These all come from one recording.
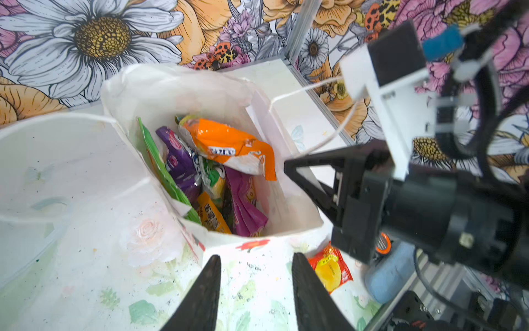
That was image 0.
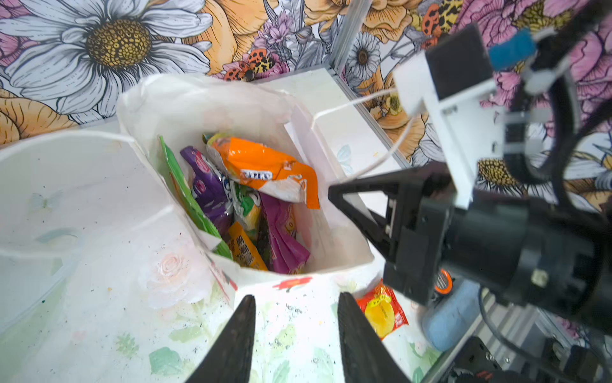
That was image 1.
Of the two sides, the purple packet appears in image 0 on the left.
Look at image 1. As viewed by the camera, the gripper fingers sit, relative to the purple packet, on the right.
